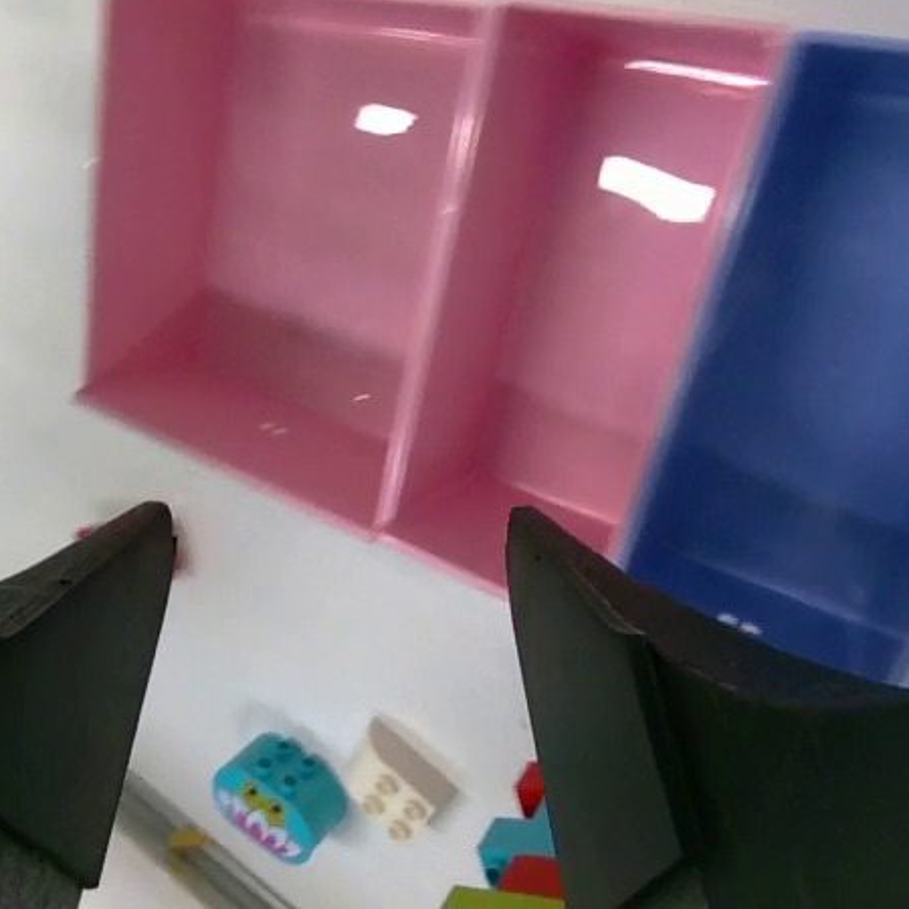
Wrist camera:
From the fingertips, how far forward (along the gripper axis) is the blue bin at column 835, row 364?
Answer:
approx. 9.0cm
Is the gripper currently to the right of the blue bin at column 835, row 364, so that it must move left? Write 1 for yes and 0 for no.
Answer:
0
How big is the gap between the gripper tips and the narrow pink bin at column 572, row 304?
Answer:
approx. 16.8cm
